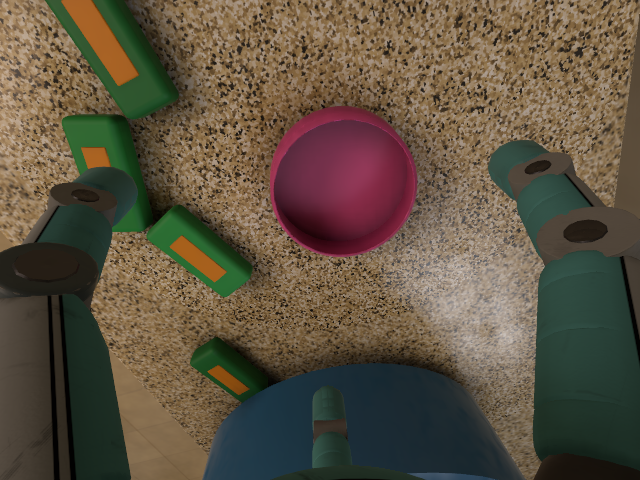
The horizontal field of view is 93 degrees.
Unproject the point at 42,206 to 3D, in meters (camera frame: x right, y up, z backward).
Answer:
(-0.343, 0.041, -0.376)

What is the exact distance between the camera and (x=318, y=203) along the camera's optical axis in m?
0.385

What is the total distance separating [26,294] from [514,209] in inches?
18.45

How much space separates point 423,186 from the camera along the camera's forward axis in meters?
0.384

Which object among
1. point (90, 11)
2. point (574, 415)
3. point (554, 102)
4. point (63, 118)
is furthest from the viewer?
point (554, 102)

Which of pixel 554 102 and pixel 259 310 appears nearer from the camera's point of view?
pixel 554 102

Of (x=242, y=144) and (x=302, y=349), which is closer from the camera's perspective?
(x=242, y=144)

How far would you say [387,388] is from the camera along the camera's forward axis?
444 mm

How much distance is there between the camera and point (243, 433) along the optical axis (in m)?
0.449

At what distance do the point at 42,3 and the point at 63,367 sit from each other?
39.5 cm

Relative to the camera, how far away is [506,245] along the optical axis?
0.428 metres

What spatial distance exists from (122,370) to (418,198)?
5.830 ft

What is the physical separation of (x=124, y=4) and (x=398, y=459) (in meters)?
0.551

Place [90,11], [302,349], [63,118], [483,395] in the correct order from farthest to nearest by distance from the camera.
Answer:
[483,395]
[302,349]
[63,118]
[90,11]

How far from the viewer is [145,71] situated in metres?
0.286

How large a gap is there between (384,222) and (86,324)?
0.358 m

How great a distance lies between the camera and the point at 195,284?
438 millimetres

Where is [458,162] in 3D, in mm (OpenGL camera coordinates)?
(169, 94, -371)

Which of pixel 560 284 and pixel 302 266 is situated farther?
pixel 302 266

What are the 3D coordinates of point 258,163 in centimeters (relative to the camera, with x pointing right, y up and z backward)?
(-7.3, 9.1, -36.2)

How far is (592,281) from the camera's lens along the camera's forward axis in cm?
6.8

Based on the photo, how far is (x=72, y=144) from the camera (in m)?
0.314
